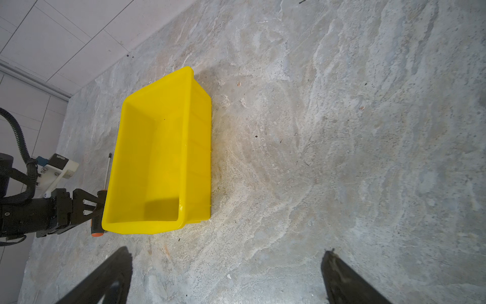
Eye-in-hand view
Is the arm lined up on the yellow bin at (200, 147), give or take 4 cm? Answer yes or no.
No.
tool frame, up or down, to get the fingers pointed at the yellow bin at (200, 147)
Down.
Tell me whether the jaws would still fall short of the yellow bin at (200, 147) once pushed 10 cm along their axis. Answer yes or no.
Yes.
